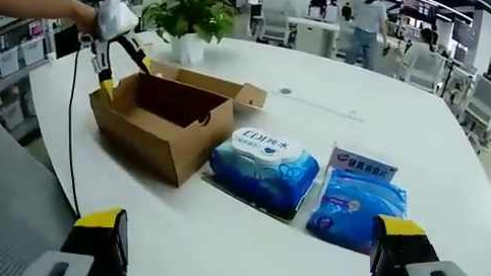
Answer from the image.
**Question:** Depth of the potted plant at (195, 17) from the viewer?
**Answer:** 28.7 in

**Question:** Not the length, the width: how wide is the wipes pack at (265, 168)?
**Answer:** 5.6 in

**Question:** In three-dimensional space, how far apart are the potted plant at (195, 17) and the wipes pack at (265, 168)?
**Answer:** 26.5 in

